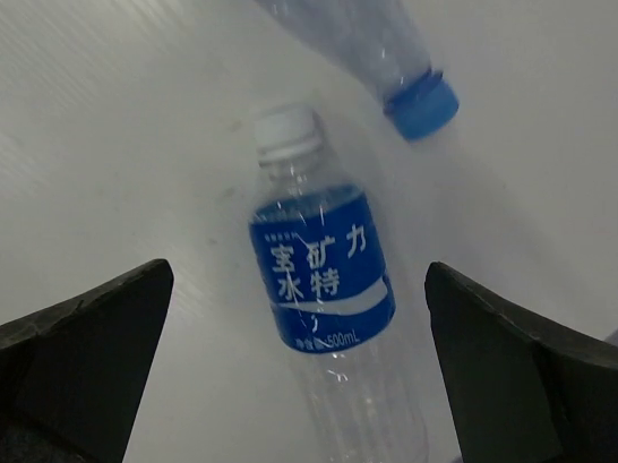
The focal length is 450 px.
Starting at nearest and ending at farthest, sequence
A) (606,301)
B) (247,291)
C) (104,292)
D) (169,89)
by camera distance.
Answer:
(104,292), (169,89), (247,291), (606,301)

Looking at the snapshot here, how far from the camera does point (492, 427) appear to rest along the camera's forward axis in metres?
0.094

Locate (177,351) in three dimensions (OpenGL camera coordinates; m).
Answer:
(-0.081, -0.073, -0.275)

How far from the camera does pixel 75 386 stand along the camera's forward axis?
0.094 meters

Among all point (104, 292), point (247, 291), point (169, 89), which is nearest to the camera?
point (104, 292)

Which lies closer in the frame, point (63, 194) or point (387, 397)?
point (63, 194)

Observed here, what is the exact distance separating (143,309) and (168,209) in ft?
0.399

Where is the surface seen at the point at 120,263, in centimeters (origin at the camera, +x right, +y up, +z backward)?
(-10.5, -1.8, -24.9)

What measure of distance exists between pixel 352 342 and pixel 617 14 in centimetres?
22.8

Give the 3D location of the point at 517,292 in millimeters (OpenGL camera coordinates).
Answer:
(139, -41, -295)

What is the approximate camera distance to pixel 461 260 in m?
0.279

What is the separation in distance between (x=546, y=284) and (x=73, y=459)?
0.290 meters

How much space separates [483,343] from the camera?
0.098 m

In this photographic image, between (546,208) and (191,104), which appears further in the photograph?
(546,208)

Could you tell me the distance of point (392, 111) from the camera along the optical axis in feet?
0.720

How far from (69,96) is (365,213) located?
0.505 feet

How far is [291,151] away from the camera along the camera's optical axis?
237 millimetres

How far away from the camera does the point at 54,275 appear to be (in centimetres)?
24.6

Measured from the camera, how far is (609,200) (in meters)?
0.279

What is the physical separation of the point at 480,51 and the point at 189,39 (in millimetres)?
151

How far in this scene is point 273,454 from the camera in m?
0.318

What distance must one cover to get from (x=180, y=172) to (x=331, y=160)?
8.1 cm

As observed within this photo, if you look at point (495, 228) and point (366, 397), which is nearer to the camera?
point (495, 228)
